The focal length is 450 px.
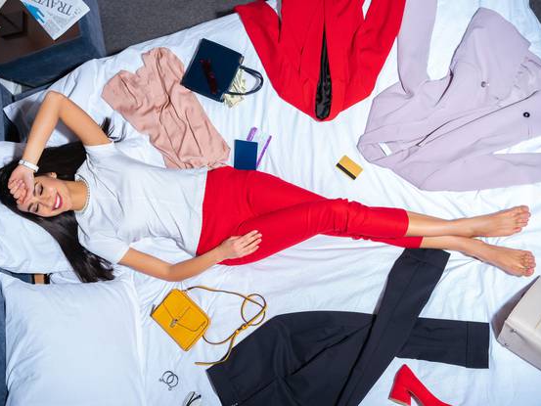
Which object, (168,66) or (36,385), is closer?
(36,385)

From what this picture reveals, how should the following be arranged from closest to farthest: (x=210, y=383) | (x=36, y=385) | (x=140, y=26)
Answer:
(x=36, y=385)
(x=210, y=383)
(x=140, y=26)

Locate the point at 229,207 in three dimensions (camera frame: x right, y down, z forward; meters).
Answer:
(-0.19, 0.02, 2.07)

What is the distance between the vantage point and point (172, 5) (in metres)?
2.91

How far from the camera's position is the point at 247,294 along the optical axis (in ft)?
6.70

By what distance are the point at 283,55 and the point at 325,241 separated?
36.0 inches

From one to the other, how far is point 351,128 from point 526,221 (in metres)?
0.83

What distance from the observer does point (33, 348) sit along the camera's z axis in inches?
65.6

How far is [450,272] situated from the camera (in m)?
1.94

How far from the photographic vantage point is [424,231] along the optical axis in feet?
6.09

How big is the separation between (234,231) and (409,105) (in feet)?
3.18

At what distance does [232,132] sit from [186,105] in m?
0.26

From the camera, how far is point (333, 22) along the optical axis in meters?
2.17

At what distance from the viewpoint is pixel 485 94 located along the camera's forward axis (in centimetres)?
198

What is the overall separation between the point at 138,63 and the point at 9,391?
5.17 feet

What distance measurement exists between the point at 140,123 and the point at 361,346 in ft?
4.72

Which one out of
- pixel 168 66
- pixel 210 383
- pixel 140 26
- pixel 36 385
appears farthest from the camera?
pixel 140 26

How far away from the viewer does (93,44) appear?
236 centimetres

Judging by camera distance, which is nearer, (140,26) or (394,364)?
(394,364)

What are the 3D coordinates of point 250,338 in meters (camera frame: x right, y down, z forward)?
(-0.08, 0.57, 1.92)

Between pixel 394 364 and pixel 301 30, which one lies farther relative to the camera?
pixel 301 30

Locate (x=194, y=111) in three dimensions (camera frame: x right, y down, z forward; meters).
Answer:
(-0.37, -0.45, 2.20)

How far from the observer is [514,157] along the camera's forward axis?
1.95 metres
